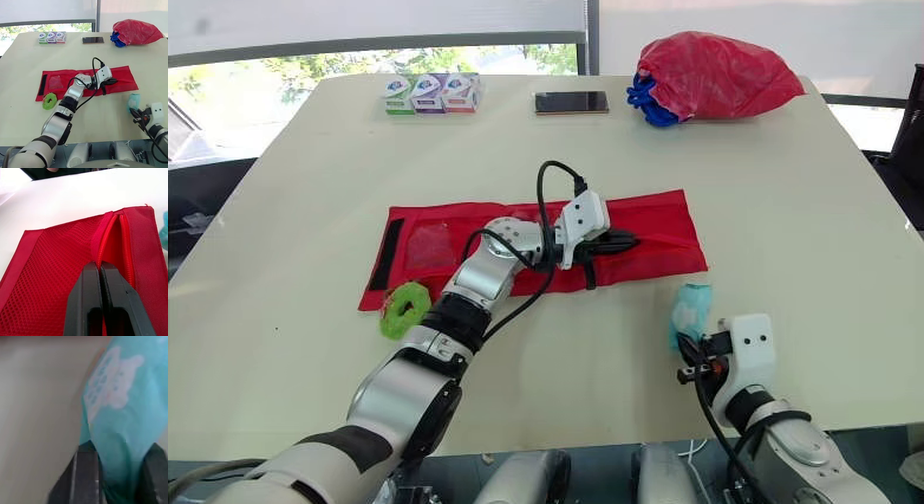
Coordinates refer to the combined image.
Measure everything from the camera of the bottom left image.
quick q: the surface at column 15, row 487 farther from cam than the surface at column 138, row 380? Format: JSON -> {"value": true}
Give me the depth of the teal packet at column 152, row 380. (in centimeters) Format: JSON -> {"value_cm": 8.3}
Which is at a greater distance from the camera, the surface at column 13, row 451 or the surface at column 78, row 477? Format: JSON -> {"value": "surface at column 13, row 451"}
Is the surface at column 20, row 443 or is the surface at column 147, row 445 the farther one from the camera? Format: JSON -> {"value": "surface at column 20, row 443"}
Say the depth of the surface at column 13, row 482. (in centimeters) Format: JSON -> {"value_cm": 11.1}
